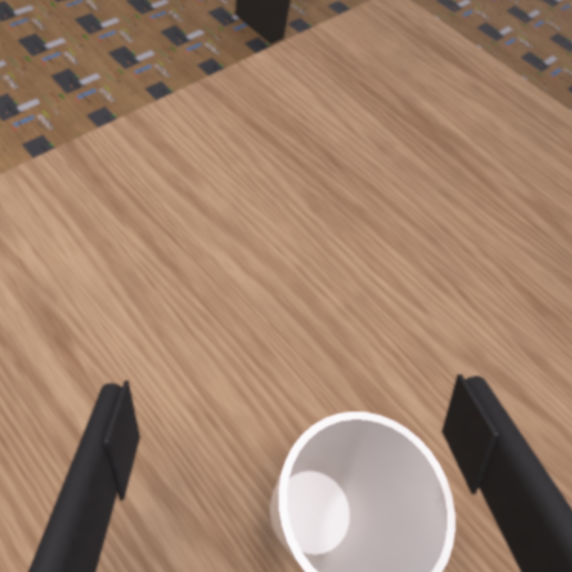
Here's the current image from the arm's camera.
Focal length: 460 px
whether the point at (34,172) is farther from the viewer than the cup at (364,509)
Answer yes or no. yes
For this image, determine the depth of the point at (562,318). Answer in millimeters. about 406mm
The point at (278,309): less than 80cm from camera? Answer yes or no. yes
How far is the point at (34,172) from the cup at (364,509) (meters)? about 0.373m
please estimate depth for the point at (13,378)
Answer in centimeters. about 30.3cm
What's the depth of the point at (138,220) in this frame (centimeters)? about 38.2cm
